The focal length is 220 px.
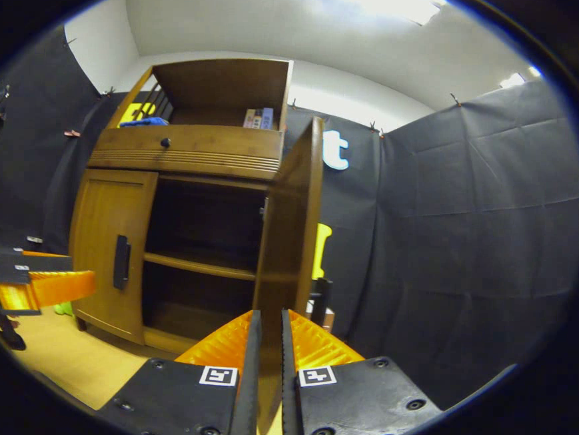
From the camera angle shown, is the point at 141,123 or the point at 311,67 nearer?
the point at 141,123

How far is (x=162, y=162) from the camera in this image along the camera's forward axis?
1.368 feet

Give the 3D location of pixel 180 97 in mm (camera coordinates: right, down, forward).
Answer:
(-487, -629, 743)

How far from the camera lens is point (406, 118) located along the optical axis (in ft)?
5.487

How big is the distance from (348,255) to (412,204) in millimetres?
416

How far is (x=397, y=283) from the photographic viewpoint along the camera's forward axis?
0.810 meters

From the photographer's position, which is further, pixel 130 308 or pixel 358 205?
pixel 358 205

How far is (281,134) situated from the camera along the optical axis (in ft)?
1.520

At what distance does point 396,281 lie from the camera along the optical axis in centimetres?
81.9

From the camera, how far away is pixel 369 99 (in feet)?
5.339

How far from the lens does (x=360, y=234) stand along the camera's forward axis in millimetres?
1027

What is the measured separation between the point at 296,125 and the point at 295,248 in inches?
40.25

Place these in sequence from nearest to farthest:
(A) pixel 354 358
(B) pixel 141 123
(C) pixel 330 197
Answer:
(A) pixel 354 358 → (B) pixel 141 123 → (C) pixel 330 197

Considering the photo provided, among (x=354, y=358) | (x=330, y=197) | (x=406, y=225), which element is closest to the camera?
(x=354, y=358)

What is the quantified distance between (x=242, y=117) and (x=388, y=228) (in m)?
0.896

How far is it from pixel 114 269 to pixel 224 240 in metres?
0.450

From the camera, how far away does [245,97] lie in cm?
75.7

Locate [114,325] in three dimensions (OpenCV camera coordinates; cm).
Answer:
(-44.1, 32.6, 33.8)

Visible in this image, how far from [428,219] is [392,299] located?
41.4 cm

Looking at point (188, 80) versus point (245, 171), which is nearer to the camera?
point (245, 171)

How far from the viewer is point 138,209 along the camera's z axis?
39.6 centimetres

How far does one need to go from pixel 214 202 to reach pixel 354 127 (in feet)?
3.039

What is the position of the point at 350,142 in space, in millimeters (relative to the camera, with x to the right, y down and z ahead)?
(341, -463, 1077)
